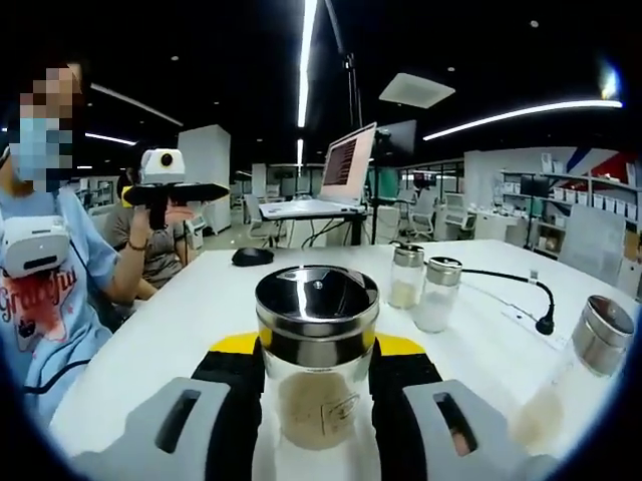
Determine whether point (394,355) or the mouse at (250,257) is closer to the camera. Point (394,355)
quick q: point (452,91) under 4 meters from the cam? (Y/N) Y
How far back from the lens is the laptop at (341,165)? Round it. 0.68 meters
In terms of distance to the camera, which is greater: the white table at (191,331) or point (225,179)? Point (225,179)
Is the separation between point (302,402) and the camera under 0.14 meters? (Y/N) Y
